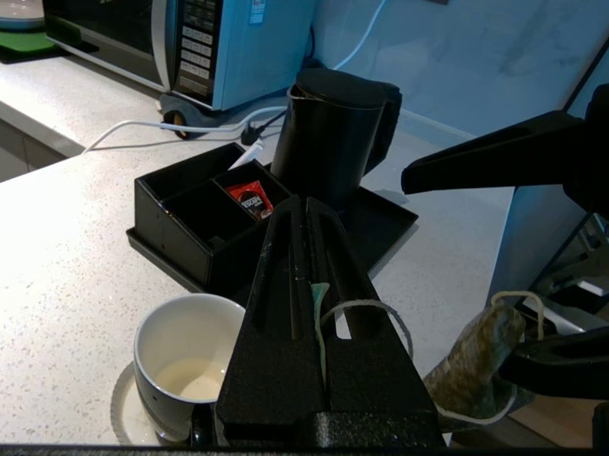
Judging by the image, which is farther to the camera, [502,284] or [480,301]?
[502,284]

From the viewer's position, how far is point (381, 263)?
0.57 metres

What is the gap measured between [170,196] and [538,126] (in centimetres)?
34.1

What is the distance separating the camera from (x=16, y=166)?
0.80 m

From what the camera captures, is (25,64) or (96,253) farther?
(25,64)

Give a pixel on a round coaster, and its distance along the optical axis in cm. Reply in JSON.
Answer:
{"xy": [124, 405], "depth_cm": 32.5}

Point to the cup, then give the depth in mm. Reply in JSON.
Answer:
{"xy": [179, 354], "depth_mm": 330}

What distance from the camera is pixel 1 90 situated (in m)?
0.71

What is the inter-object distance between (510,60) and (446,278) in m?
0.52

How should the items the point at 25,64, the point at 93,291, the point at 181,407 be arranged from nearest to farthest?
the point at 181,407, the point at 93,291, the point at 25,64

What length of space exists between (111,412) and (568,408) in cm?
170.8

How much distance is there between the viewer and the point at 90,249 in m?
0.46

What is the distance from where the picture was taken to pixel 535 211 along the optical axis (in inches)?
36.87

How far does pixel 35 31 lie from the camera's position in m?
0.93

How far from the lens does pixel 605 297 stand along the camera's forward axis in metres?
1.84

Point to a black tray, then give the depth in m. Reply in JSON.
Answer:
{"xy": [387, 218], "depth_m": 0.656}

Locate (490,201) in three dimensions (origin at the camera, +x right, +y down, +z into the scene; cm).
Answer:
(34.0, -4.8, 79.0)

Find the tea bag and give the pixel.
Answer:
(471,361)

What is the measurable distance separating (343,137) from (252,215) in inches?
5.78

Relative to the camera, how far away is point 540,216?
3.069 feet

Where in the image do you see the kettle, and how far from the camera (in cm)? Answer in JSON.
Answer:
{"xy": [331, 133], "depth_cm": 50.1}

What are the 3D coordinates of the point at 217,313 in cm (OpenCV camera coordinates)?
(-7.0, 6.8, 32.3)

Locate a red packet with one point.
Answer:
(250, 197)
